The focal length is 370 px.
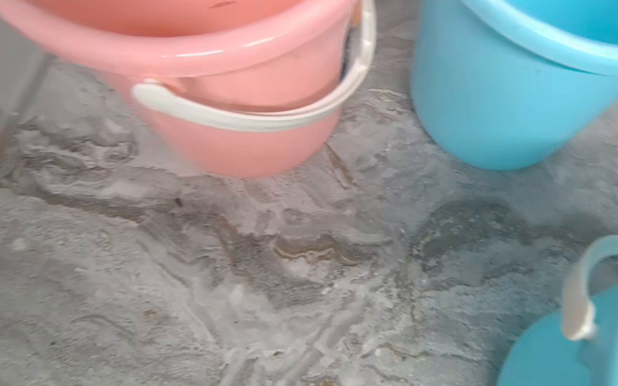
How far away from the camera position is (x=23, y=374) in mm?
308

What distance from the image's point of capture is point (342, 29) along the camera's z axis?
0.700 feet

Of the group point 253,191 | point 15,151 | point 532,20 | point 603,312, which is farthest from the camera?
point 15,151

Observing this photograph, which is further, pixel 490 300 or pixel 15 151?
pixel 15 151

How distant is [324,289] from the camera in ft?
0.906

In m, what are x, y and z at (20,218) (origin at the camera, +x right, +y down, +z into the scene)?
(-0.217, 0.020, 0.343)

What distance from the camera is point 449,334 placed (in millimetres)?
258

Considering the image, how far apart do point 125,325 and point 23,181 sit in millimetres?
143

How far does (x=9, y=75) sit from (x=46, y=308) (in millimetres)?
193

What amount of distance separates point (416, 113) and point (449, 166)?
53 mm

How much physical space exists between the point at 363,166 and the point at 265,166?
0.250 feet

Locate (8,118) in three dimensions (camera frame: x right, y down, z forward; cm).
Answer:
(-24.1, -5.7, 37.1)

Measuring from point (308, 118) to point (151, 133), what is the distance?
0.170 m

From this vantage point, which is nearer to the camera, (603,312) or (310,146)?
(603,312)

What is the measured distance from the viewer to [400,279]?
0.271 metres

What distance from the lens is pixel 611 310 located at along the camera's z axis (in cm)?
11.6

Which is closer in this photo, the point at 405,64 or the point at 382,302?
the point at 382,302

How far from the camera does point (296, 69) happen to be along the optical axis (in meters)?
0.207

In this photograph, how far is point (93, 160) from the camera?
344 mm

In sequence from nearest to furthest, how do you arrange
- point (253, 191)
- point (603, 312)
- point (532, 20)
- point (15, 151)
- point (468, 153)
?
point (603, 312)
point (532, 20)
point (468, 153)
point (253, 191)
point (15, 151)

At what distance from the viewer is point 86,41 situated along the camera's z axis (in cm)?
17.8

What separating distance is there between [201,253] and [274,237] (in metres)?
0.056

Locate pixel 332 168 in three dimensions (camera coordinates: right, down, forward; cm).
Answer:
(2.2, -1.8, 30.4)
